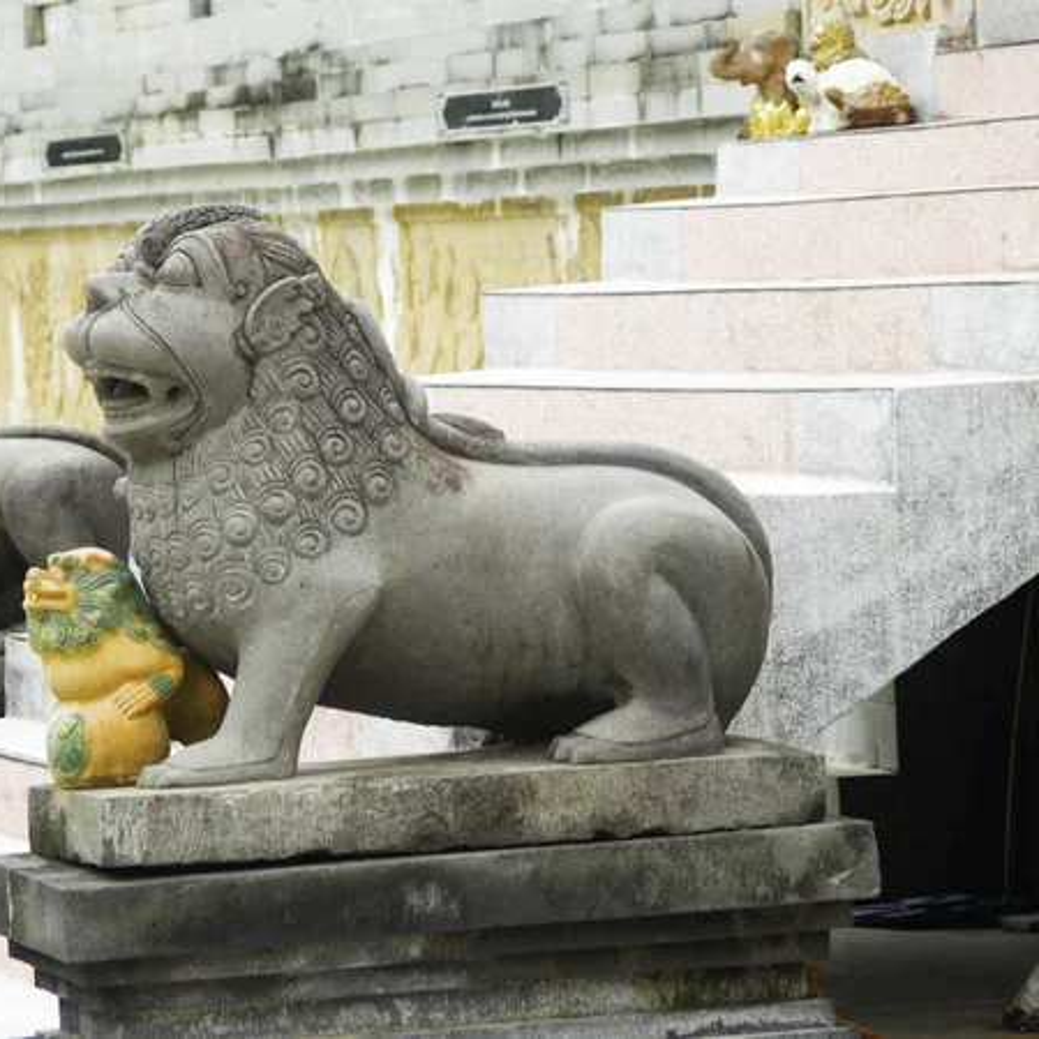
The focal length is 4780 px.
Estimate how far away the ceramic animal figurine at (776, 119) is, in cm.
1481.0
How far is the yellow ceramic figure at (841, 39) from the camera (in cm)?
1485.7
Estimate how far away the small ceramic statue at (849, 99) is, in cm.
1447.0
